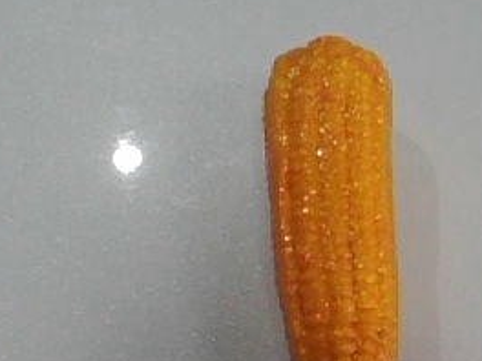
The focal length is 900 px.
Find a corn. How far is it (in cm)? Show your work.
Location: (327, 101)
Edges: (272, 234), (393, 230)
Span in pixels = √((393 − 272)² + (234 − 230)²) = 121 px
Physical span ≈ 4.0 cm
Distance from the camera = focal length × physical span / span in pixels = 900 × 4.0 / 121 = 29.8 cm
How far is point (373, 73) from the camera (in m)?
0.31
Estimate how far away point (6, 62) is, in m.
0.38
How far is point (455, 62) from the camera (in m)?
0.35
